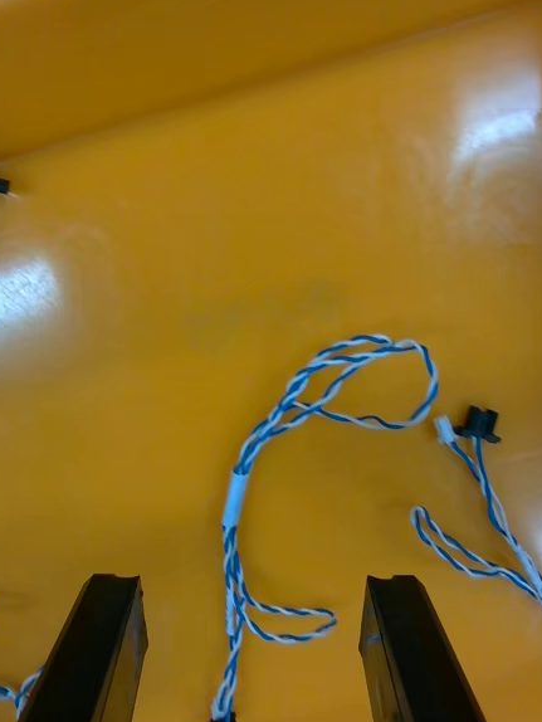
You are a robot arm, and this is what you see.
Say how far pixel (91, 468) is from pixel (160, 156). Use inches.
Approx. 4.0in
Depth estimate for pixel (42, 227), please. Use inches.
Approx. 5.8in
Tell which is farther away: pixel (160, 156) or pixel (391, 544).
Pixel (391, 544)
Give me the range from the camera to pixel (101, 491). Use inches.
Approx. 6.6in
